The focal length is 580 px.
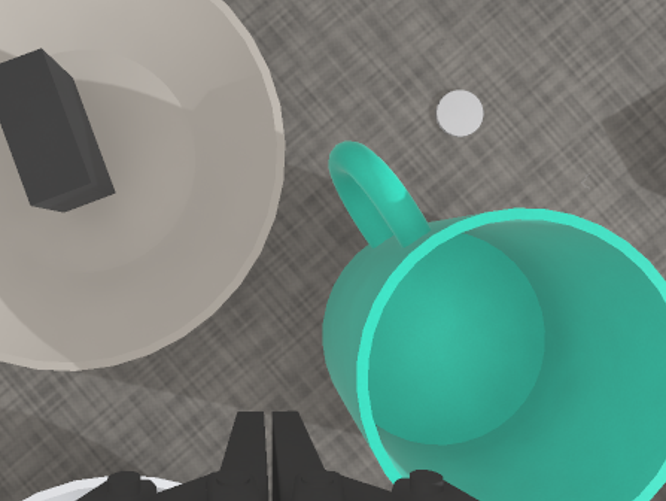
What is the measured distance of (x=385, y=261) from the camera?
0.177 meters

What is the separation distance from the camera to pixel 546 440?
21.3 centimetres

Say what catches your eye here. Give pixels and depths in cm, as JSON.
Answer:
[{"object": "block", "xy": [48, 131], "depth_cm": 18.5}, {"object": "plate", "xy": [149, 125], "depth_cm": 22.2}, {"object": "coin", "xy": [459, 114], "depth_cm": 24.1}, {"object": "mug", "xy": [508, 355], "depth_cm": 24.1}]

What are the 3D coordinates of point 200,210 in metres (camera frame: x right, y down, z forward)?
(-0.052, -0.015, 0.222)

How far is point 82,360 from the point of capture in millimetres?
200

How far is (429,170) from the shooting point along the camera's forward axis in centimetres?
24.1

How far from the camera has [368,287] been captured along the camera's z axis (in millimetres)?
174

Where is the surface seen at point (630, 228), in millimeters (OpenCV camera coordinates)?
(117, -9, 252)

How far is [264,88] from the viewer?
20.9 centimetres

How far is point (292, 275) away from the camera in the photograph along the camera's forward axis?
23.4cm

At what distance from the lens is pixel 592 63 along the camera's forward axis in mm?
250
